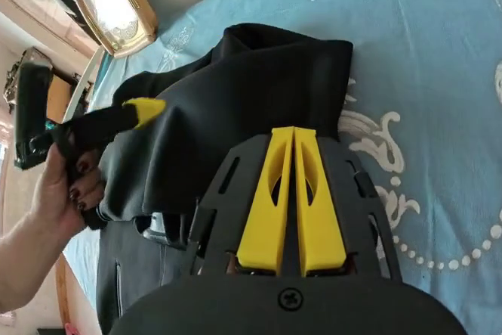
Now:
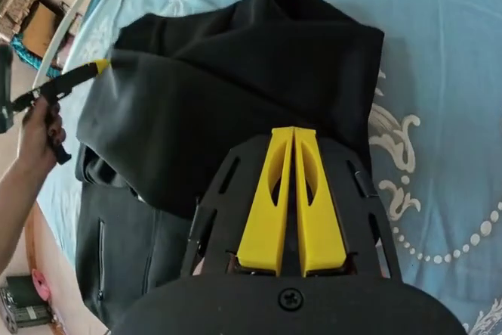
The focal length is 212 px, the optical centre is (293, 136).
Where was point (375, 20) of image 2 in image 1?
[337, 34]
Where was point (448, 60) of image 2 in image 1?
[417, 47]
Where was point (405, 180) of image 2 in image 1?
[396, 181]
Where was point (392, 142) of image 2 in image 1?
[374, 144]
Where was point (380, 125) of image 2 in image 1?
[357, 130]
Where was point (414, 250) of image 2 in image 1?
[423, 259]
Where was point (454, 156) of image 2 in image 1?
[447, 143]
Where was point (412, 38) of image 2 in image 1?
[376, 39]
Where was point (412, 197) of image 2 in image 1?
[408, 199]
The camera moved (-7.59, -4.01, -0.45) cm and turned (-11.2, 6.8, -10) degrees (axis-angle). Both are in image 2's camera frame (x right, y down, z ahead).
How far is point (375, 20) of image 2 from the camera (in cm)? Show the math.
In image 1: (337, 34)
Lens distortion: too large to triangulate
Depth by eye: about 36.7 cm
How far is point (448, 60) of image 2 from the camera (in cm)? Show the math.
In image 1: (417, 47)
Lens distortion: too large to triangulate
Depth by eye: about 32.3 cm
